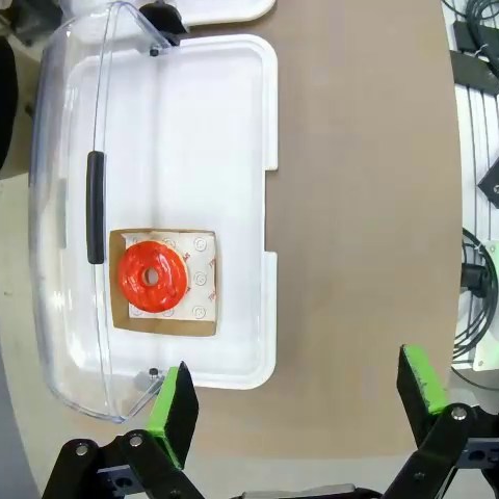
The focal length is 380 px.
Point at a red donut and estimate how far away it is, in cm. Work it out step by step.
Pixel: (148, 255)
Edges: (152, 241), (152, 312)
Apparent span = 312 − 241 = 71 px
Physical span ≈ 8.5 cm
Distance from the camera = focal length × physical span / apparent span = 380 × 8.5 / 71 = 45.5 cm
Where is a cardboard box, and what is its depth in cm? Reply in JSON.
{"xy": [156, 324], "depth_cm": 45.4}
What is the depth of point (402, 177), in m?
0.466
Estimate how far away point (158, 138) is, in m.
0.444
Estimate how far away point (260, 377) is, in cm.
46.2
